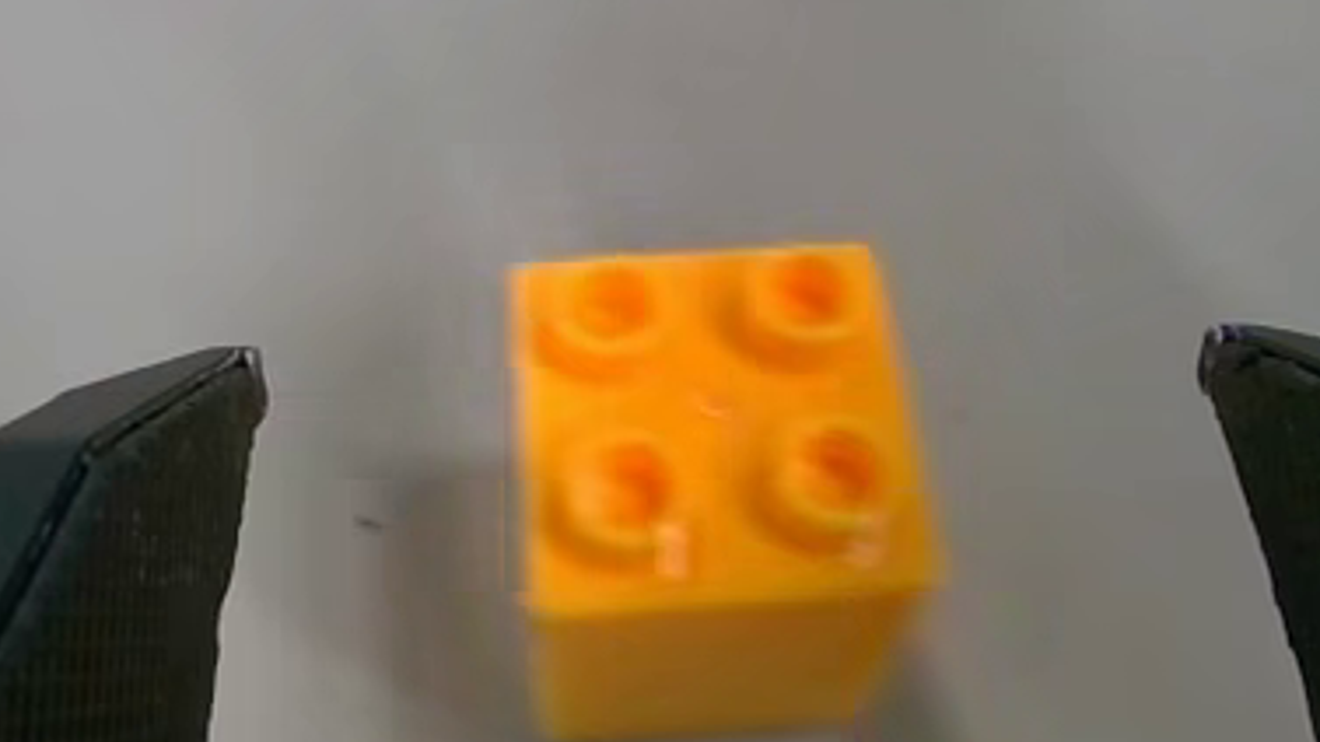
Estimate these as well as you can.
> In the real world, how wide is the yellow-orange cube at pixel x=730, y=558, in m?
0.032 m
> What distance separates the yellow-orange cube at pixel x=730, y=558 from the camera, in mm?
107 mm
